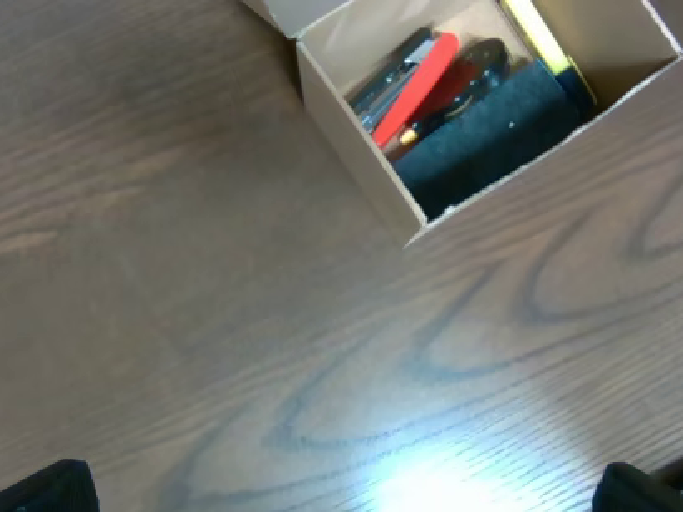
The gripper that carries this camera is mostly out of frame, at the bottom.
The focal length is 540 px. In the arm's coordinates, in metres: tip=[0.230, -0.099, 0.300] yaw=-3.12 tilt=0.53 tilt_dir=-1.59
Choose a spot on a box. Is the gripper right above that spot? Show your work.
Box: at (348, 32)
Going straight down, the gripper lands at: (327, 376)
Error right in the image ≈ 0.010 m
Error up in the image ≈ 0.225 m
Image right, in the arm's axes = (cos(yaw), sin(yaw)) = (cos(-3.12), sin(-3.12)) = (-1.000, -0.022)
Image up, in the arm's axes = (-sin(yaw), cos(yaw)) = (0.022, -1.000)
Move = error right × image right + error up × image up = 0.010 × (-1.000, -0.022) + 0.225 × (0.022, -1.000) = (-0.005, -0.225) m
New position = tip + move = (0.230, -0.099) + (-0.005, -0.225) = (0.225, -0.324) m
Distance to move = √((-0.005)² + (-0.225)²) = 0.225 m
Lined up (within 0.02 m)? 0.225 ≥ 0.02, so no
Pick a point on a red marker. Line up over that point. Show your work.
Red marker: at (437, 60)
Going straight down, the gripper lands at: (327, 376)
Error right in the image ≈ 0.078 m
Error up in the image ≈ 0.231 m
Image right, in the arm's axes = (cos(yaw), sin(yaw)) = (cos(-3.12), sin(-3.12)) = (-1.000, -0.022)
Image up, in the arm's axes = (-sin(yaw), cos(yaw)) = (0.022, -1.000)
Move = error right × image right + error up × image up = 0.078 × (-1.000, -0.022) + 0.231 × (0.022, -1.000) = (-0.073, -0.233) m
New position = tip + move = (0.230, -0.099) + (-0.073, -0.233) = (0.157, -0.332) m
Distance to move = √((-0.073)² + (-0.233)²) = 0.244 m
Already lined up (within 0.02 m)? 0.244 ≥ 0.02, so no
